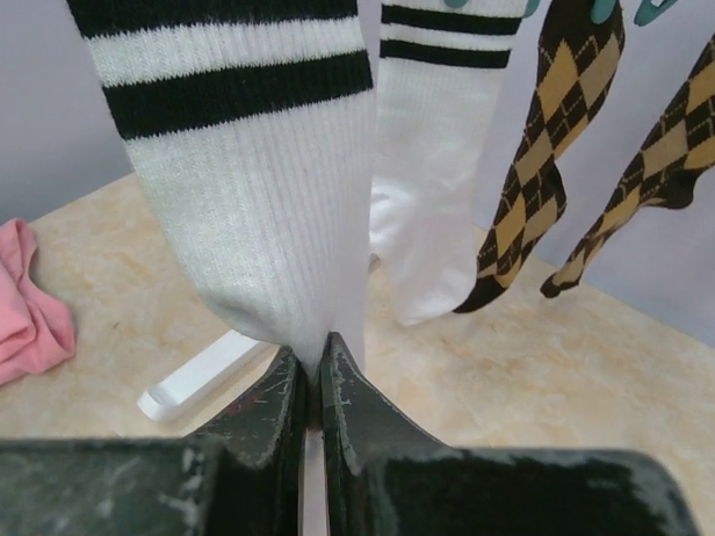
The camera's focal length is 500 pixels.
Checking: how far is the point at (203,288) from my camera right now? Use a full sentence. From where the picture was taken, the point at (203,288) is about 0.10 metres away.
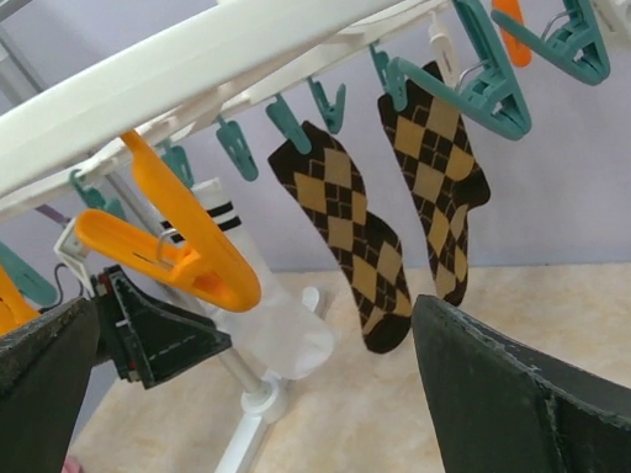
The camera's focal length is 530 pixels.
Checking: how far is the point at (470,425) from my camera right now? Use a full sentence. From where the picture was taken, the point at (470,425) is about 0.11 metres away.
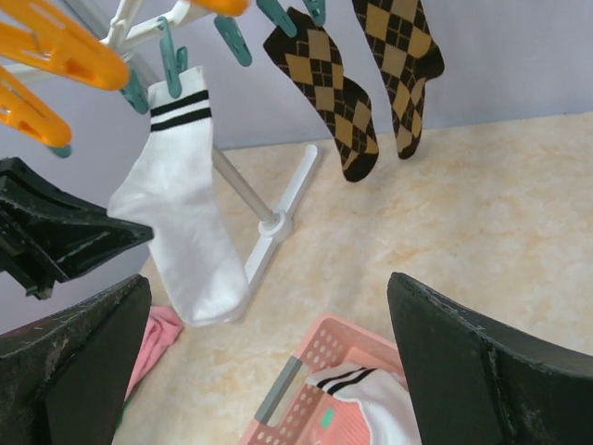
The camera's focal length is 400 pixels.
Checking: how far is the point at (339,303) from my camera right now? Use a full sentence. From where the picture was taken, the point at (339,303) is about 0.57 metres away.
